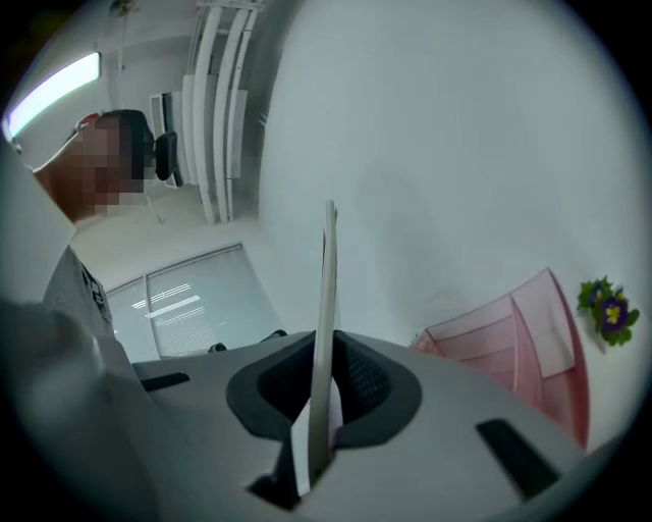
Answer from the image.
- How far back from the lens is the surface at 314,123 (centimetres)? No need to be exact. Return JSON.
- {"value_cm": 57}
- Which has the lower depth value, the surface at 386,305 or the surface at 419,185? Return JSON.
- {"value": "surface at 419,185"}
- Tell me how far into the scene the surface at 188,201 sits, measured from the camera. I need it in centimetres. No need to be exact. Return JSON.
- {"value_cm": 144}
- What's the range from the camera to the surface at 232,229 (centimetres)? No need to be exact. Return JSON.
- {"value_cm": 148}
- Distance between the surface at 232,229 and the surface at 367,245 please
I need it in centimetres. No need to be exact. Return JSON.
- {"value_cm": 149}
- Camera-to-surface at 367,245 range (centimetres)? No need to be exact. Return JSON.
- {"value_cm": 59}
